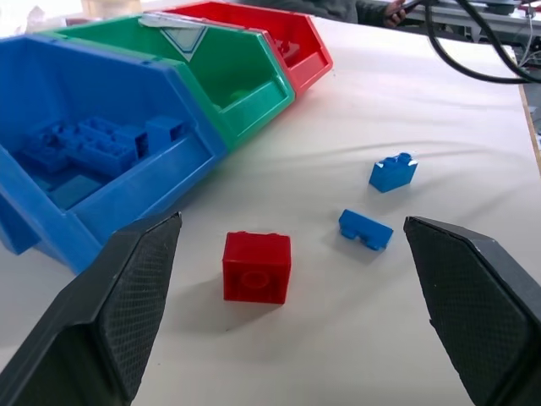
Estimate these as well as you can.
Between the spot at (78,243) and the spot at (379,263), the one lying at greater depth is the spot at (379,263).
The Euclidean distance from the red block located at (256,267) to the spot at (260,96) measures seventeen centimetres.
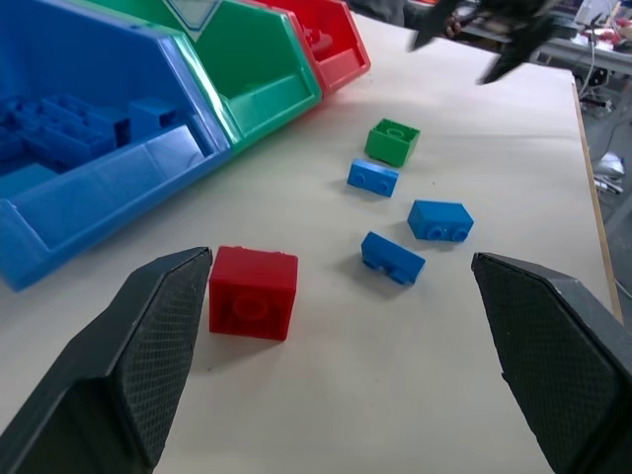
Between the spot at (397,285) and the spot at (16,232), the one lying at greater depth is the spot at (397,285).
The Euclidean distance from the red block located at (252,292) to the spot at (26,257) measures eight centimetres.
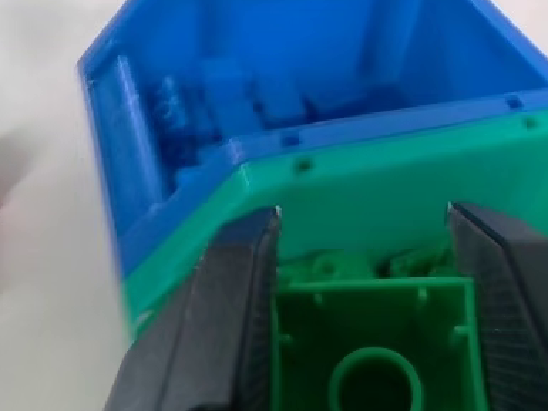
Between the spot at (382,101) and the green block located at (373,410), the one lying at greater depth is the spot at (382,101).
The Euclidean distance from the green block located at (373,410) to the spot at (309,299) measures two centimetres.
